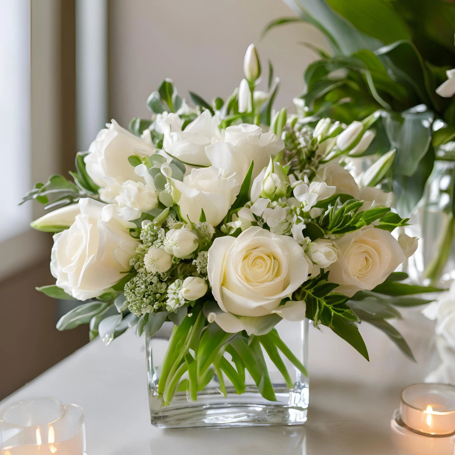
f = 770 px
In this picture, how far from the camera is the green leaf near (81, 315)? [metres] 0.608 m
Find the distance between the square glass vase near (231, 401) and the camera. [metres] 0.607 m
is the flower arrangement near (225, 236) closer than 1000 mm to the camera yes
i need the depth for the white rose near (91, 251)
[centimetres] 53.1 cm
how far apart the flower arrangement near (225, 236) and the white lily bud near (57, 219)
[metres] 0.138 m
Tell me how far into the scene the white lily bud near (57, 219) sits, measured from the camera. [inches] 23.3 in
